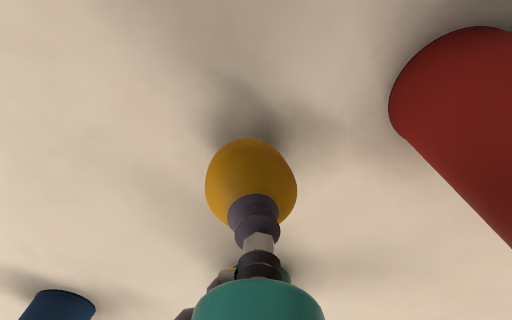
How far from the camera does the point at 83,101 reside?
15.0 cm

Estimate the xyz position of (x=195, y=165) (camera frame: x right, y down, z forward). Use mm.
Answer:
(-43, 4, 175)

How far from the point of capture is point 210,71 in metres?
0.138

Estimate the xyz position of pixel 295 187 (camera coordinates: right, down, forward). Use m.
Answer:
(0.021, 0.015, 0.131)

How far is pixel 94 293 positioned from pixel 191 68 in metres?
0.289

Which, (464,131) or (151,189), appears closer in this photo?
(464,131)

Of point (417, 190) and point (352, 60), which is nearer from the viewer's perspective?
point (352, 60)

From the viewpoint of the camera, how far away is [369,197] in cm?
18.7

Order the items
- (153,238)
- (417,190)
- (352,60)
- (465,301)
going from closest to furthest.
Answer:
(352,60)
(417,190)
(153,238)
(465,301)

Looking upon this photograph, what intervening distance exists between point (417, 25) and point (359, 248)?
0.580 ft

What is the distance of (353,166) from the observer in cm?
17.1

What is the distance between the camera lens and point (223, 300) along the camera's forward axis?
0.206 ft

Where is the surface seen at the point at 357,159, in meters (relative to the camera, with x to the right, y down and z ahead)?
(0.069, 0.000, 0.168)

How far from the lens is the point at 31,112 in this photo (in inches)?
6.13

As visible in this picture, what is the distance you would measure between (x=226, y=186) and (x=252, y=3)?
0.089 m

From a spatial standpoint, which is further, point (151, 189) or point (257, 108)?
point (151, 189)

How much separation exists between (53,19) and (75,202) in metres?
0.136

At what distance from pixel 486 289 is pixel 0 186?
0.453m

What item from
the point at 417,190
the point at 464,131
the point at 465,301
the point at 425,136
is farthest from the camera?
the point at 465,301

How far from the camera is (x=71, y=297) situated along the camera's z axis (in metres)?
0.277

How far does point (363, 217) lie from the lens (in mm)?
199

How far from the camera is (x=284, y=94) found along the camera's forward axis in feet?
0.473
